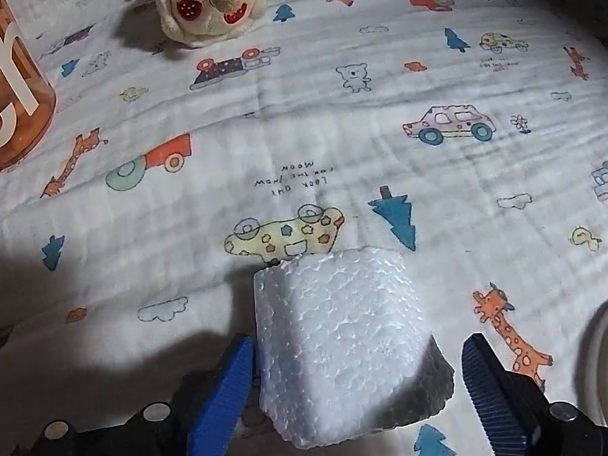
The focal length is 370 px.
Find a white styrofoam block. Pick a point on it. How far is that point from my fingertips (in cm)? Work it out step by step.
Where the fingertips would meet: pixel (354, 341), depth ~ 13.1 cm
White styrofoam block: pixel (351, 361), depth ~ 10.7 cm
Forward = object depth - fingertip depth = 10.7 - 13.1 = -2.4 cm
Right of the fingertips ~ -0.1 cm
Down from the fingertips ~ 0.0 cm
Straight-line distance = sqrt(forward**2 + right**2 + down**2) = sqrt((-2.4)**2 + (-0.1)**2 + 0.0**2) = 2.4 cm
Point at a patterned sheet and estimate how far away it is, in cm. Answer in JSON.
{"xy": [438, 94], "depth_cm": 20.1}
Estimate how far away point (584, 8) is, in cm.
31.9
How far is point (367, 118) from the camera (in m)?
0.19
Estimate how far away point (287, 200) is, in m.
0.16
